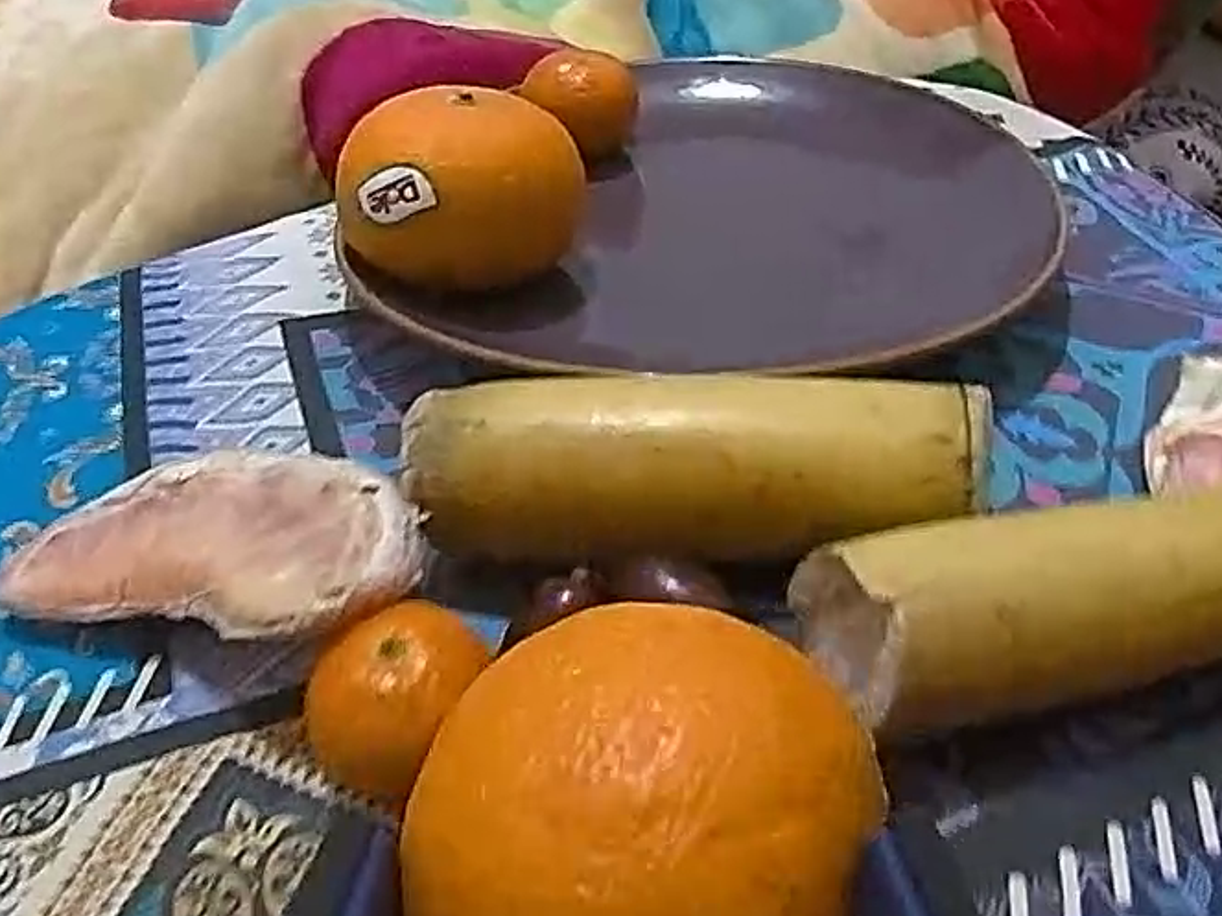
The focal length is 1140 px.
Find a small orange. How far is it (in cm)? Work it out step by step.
Pixel: (391, 679)
Edge pixels: (332, 777), (436, 605)
Size in the image = sqrt((436 - 332)^2 + (777 - 605)^2) = 201 px
Physical size: about 3.3 cm
Depth = focal length * physical size / size in the image = 1140 * 3.3 / 201 = 18.7 cm
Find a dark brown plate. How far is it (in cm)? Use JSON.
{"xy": [791, 214], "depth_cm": 31.2}
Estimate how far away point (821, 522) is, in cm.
20.2
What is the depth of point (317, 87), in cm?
46.0
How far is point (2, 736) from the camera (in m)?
0.199
